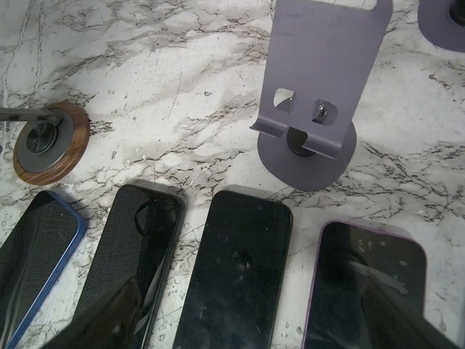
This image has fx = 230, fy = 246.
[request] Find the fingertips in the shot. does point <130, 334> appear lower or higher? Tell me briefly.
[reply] In the shot, point <130, 334> appears lower than the fingertips.
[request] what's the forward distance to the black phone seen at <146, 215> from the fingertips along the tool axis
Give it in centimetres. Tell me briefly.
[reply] I'd say 10.6 cm.
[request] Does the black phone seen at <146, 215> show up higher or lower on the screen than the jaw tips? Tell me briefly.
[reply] The black phone seen at <146, 215> is higher in the frame.
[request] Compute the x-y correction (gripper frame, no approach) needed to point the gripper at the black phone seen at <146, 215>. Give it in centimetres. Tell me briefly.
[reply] Move 10.0 cm left and 4.8 cm down.
